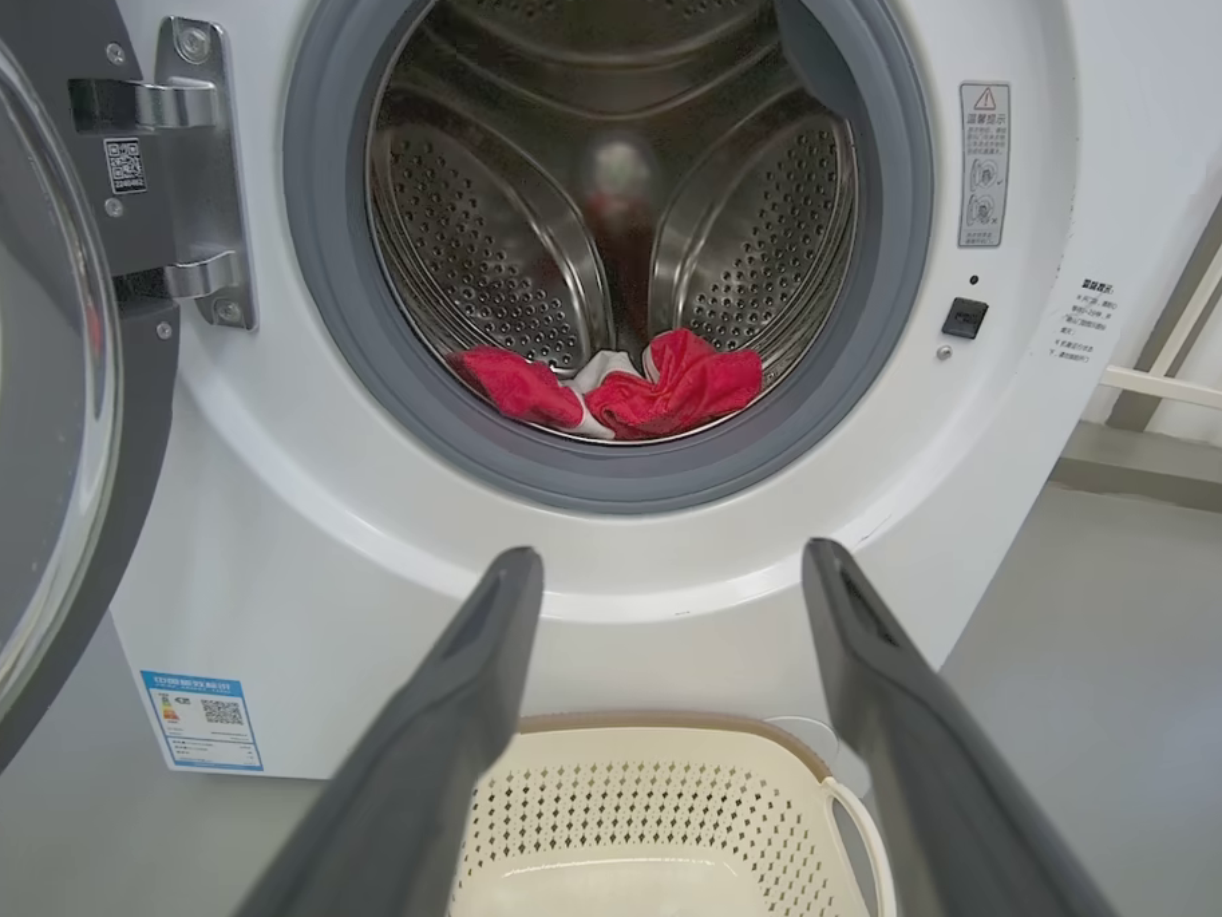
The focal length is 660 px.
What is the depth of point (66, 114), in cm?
21.3
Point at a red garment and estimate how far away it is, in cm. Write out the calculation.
Location: (515, 383)
Edges: (451, 361), (582, 413)
Size in pixels = sqrt((582 - 451)^2 + (413 - 361)^2) = 141 px
Actual size ≈ 9.0 cm
Distance from the camera = focal length * actual size / size in pixels = 660 * 9.0 / 141 = 42.1 cm
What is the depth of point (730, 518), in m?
0.421
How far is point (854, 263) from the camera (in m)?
0.371
